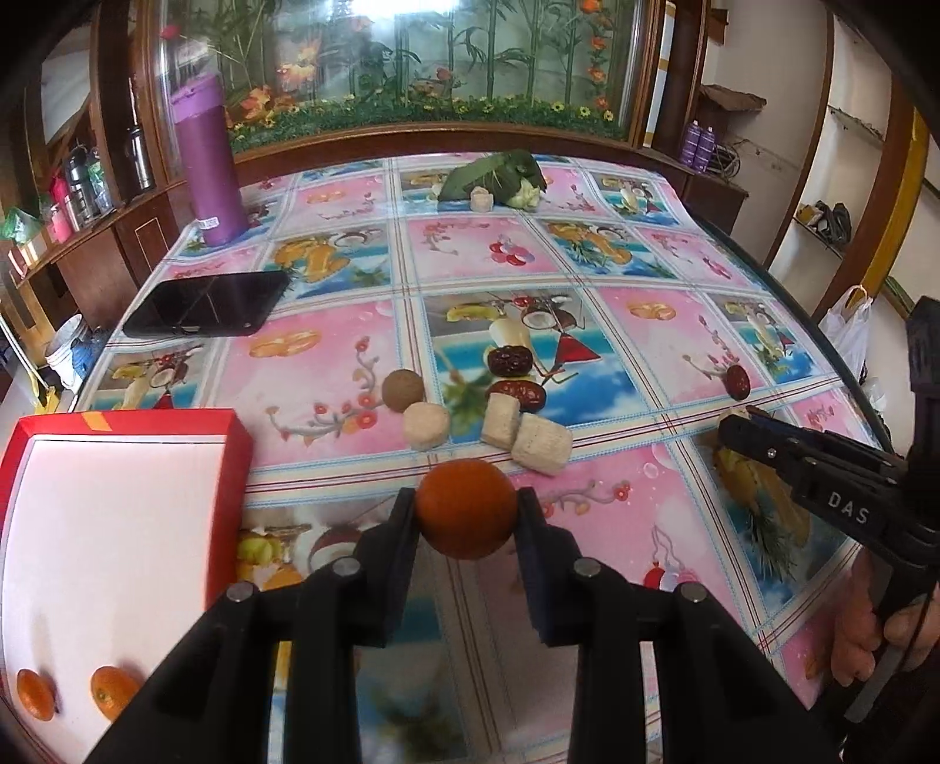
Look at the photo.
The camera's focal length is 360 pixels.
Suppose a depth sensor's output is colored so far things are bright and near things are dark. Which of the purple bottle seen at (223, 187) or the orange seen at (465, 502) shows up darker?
the orange

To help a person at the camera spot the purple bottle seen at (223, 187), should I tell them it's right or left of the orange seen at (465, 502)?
left

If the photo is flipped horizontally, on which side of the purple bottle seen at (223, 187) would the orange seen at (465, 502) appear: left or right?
left

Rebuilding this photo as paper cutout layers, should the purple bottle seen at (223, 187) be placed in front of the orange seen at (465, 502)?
no

